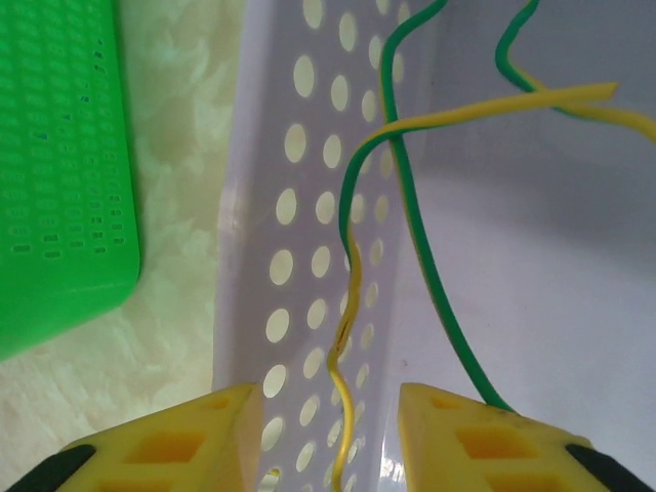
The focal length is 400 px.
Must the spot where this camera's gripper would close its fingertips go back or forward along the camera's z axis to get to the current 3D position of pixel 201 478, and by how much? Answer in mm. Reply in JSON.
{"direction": "back", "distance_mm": 36}

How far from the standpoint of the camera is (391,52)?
0.11 meters

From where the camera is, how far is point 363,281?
0.13 meters

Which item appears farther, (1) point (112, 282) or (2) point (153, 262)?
(2) point (153, 262)

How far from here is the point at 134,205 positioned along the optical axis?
0.751 feet

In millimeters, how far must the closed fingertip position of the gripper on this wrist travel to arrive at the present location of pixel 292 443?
27

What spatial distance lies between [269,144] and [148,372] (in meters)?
0.20

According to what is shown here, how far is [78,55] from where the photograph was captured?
0.19 metres

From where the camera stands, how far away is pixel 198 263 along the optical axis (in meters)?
0.21

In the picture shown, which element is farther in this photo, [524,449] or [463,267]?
[463,267]

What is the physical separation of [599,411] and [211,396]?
117 millimetres

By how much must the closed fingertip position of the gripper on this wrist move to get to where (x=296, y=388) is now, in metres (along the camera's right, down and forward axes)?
(-0.009, 0.002, 0.014)

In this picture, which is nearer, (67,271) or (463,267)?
(463,267)

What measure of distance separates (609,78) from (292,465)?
14.2 cm

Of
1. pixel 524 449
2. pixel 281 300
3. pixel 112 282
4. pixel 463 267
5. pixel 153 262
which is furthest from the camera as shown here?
pixel 153 262

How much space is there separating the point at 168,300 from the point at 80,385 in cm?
12.1

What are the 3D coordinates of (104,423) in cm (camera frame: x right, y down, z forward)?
(-15.0, 11.6, 26.8)

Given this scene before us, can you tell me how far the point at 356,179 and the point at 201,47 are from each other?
0.14 m

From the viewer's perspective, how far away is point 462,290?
0.460ft

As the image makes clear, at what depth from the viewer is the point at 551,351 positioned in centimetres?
12.8

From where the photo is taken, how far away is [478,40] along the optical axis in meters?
0.13

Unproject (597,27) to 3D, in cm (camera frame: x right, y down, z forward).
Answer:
(7.7, -6.4, 11.5)

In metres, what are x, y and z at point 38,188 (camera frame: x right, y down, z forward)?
(-0.120, -0.026, 0.165)

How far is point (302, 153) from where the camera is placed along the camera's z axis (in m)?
0.09

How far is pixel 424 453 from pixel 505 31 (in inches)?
4.91

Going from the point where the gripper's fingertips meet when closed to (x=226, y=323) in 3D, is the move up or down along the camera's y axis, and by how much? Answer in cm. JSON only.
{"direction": "up", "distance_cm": 2.0}

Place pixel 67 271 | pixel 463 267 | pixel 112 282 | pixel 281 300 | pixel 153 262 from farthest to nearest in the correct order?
1. pixel 153 262
2. pixel 112 282
3. pixel 67 271
4. pixel 463 267
5. pixel 281 300
